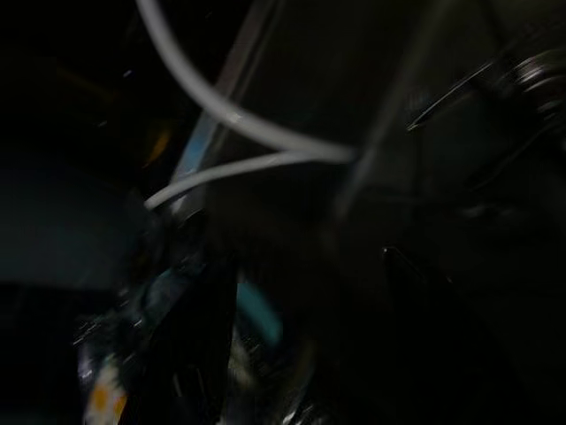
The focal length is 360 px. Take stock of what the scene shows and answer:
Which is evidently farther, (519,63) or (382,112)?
(382,112)

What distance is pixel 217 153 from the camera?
35.1 centimetres

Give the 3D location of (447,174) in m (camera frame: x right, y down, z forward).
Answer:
(0.178, -0.039, 0.388)

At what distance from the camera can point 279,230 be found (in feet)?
1.220

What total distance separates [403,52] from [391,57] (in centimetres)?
1.8

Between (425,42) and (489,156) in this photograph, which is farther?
(425,42)

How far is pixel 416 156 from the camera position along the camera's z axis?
0.418 meters

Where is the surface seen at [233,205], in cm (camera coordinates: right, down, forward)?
(-4.9, -0.5, 34.6)

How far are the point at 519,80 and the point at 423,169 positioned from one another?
128mm

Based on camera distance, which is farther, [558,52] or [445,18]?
[445,18]

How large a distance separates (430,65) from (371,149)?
0.121 meters

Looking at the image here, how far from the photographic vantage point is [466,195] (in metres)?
0.367

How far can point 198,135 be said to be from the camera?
35.2 centimetres

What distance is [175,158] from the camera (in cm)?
35.6

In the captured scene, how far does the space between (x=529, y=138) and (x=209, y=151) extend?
310mm

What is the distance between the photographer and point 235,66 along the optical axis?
0.352 m

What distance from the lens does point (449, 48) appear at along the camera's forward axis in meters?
0.423

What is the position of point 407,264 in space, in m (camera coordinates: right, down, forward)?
(0.033, 0.015, 0.096)

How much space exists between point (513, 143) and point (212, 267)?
362mm

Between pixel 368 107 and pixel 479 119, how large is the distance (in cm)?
12.8

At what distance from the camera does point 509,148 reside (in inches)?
13.76
